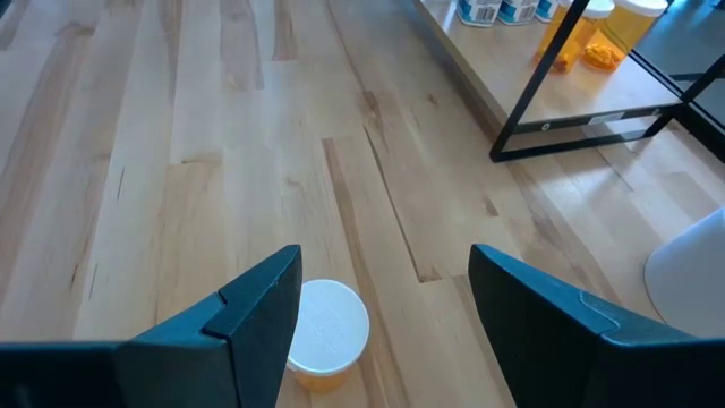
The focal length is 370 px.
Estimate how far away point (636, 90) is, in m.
0.35
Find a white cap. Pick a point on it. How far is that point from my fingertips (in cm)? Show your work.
Where the fingertips would meet: pixel (397, 268), depth ~ 10.9 cm
White cap: pixel (333, 322), depth ~ 17.3 cm
Ahead = object depth - fingertip depth = 17.3 - 10.9 = 6.4 cm
Right of the fingertips ~ -2.4 cm
Down from the fingertips ~ 3.6 cm
Straight-line distance = sqrt(ahead**2 + right**2 + down**2) = sqrt(6.4**2 + (-2.4)**2 + 3.6**2) = 7.7 cm
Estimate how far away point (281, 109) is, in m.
0.36
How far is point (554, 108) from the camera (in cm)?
32.4
